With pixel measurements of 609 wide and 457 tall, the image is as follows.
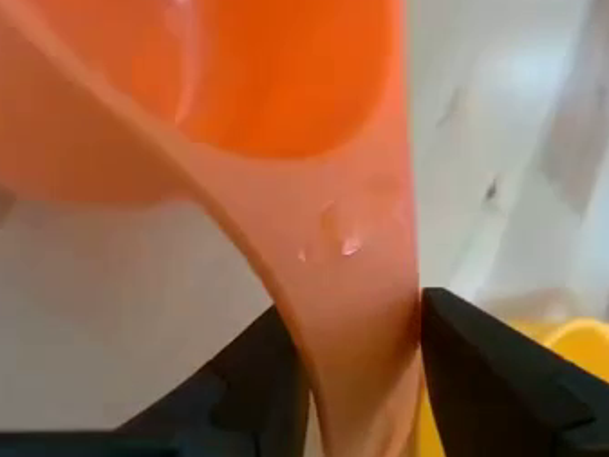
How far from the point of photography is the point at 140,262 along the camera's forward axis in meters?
0.129

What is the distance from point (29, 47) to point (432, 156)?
127 millimetres

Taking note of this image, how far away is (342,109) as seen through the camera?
104 millimetres

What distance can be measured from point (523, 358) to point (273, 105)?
0.072 m

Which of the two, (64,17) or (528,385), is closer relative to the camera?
(528,385)

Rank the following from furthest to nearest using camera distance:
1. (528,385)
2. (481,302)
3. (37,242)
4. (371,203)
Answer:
(481,302) → (37,242) → (371,203) → (528,385)

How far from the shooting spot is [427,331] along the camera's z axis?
0.325 ft

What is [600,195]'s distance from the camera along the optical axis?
0.864ft

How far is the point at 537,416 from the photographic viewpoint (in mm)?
62

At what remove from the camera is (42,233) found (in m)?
0.117

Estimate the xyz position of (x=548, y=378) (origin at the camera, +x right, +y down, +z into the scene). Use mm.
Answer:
(29, 18, 70)

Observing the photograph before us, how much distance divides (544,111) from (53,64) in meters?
0.195

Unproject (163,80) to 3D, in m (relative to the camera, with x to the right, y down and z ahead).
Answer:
(-0.032, -0.034, 0.132)

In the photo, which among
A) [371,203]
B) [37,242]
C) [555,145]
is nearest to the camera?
[371,203]

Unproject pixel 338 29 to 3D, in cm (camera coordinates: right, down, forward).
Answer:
(0.7, -3.9, 11.4)

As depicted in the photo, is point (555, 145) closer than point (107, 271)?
No

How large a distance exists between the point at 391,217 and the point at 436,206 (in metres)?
0.101

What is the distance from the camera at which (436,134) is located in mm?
195

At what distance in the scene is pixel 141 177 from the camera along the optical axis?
4.93 inches

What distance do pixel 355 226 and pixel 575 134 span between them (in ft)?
0.656

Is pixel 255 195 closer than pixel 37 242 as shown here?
Yes

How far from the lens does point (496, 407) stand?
7.3 cm

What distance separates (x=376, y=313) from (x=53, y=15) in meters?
0.089
